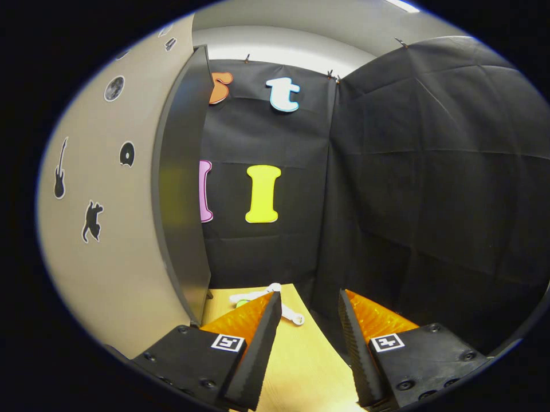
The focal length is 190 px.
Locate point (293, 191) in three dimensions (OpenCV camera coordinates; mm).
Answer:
(94, -82, 935)

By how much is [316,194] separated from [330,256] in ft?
1.29

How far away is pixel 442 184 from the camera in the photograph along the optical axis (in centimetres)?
38.6

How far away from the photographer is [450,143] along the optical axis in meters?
0.34

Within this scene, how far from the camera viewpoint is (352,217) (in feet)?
2.75

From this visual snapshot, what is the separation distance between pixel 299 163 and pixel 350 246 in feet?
1.77

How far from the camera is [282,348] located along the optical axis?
386mm

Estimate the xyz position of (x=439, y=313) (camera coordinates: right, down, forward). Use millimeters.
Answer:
(538, 432, 326)

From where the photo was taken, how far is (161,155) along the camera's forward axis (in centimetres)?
29.5

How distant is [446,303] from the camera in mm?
317

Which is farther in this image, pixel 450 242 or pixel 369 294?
pixel 369 294

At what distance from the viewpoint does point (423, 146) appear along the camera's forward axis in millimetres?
440

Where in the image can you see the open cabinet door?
(113, 229)

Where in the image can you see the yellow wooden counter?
[302,366]

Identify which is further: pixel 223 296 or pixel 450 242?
pixel 223 296

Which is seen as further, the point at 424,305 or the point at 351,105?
the point at 351,105

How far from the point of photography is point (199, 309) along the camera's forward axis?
1.355ft

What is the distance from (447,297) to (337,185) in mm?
779

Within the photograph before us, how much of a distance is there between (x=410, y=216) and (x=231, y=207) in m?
0.76
